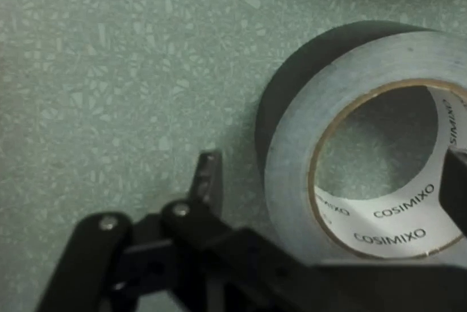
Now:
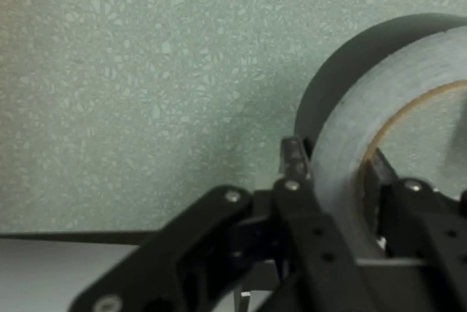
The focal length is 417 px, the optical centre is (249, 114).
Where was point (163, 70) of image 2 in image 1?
[161, 171]
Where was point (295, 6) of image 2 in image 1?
hidden
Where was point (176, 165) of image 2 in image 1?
hidden
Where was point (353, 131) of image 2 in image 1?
moved
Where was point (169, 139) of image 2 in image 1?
hidden
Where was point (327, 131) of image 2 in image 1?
moved
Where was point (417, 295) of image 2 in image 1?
on the gripper
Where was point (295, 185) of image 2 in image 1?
on the gripper
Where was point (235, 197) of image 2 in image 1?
on the gripper
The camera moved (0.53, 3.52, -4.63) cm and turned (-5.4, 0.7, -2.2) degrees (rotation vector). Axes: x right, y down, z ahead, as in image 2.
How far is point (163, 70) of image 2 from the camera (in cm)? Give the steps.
Same point in image 1: (161, 171)
Lens distortion: small
With the camera's turn undone = (161, 171) rotated by (5.4, -0.7, 2.2) degrees = (155, 128)
Shift in y = 128 - 70 = 58 px
Pixels from centre = 128 - 114 = 14 px
Depth = (focal length * move down - pixels from centre * move ahead) / shift = (417 * 3.52 - 14 * (-4.63)) / 58 = (1467.84 - (-64.82)) / 58 = 1532.66 / 58 = 26.4 cm
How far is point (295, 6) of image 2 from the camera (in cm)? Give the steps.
Same point in image 1: hidden, so can't triangulate
Depth by eye: about 25.7 cm
